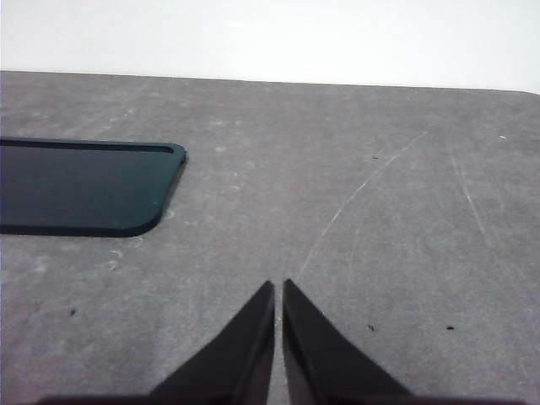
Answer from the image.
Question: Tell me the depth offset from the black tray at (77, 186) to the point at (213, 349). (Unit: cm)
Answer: -29.3 cm

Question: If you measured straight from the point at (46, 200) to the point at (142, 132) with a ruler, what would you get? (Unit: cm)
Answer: 17.0 cm

